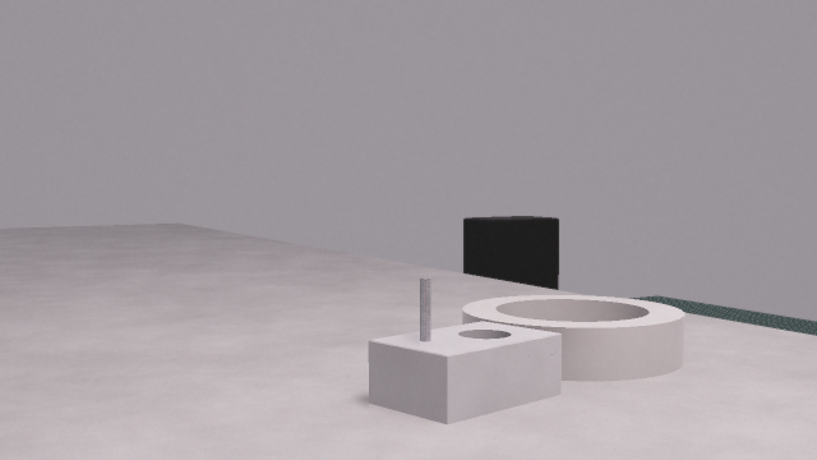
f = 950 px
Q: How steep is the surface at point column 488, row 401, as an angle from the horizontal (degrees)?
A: 90
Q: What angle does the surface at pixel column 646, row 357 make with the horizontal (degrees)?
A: 90
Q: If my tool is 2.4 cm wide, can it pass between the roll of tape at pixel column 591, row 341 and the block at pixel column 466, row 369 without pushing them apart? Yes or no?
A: No.
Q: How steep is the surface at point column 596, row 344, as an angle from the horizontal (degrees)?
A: 90
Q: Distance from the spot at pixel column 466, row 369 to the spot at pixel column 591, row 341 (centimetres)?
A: 8.8
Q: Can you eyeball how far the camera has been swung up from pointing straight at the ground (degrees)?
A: 86
